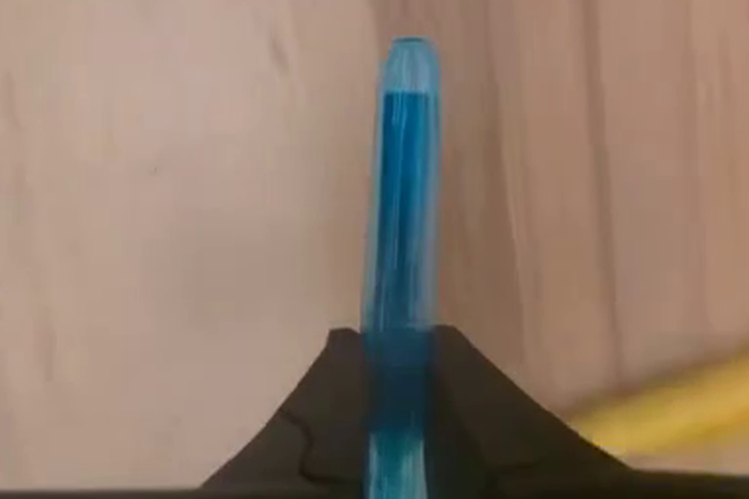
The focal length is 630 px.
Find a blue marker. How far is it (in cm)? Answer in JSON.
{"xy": [399, 282], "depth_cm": 10.5}
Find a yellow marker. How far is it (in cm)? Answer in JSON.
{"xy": [748, 394], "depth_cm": 15.8}
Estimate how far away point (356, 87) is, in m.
0.16
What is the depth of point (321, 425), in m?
0.07
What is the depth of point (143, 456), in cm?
17.4
